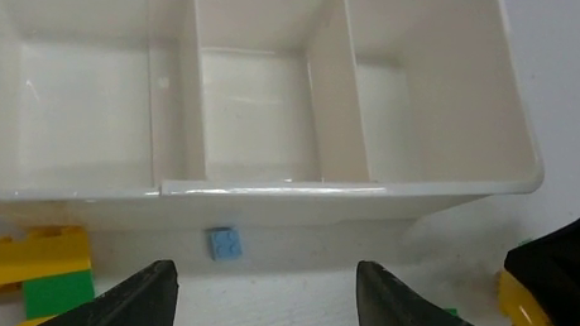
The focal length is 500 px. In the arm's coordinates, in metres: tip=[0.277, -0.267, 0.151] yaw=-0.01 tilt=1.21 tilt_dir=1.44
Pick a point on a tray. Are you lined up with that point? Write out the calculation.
Tray: at (228, 187)
Going straight down, the gripper lands at: (208, 319)
Gap right in the picture ≈ -0.006 m (measured in the arm's xy plane; from this camera angle, the point appears right of the landing spot)
Gap up in the picture ≈ 0.045 m
Picture right, in the arm's axes = (cos(yaw), sin(yaw)) = (cos(-0.01), sin(-0.01)) = (1.000, -0.010)
Picture up, in the arm's axes = (-sin(yaw), cos(yaw)) = (0.010, 1.000)
Move = gap right × picture right + gap up × picture up = -0.006 × (1.000, -0.010) + 0.045 × (0.010, 1.000) = (-0.006, 0.045) m
New position = tip + move = (0.277, -0.267) + (-0.006, 0.045) = (0.271, -0.222) m
Length of the move = √((-0.006)² + 0.045²) = 0.045 m
Lined up (within 0.02 m)? 0.045 ≥ 0.02, so no
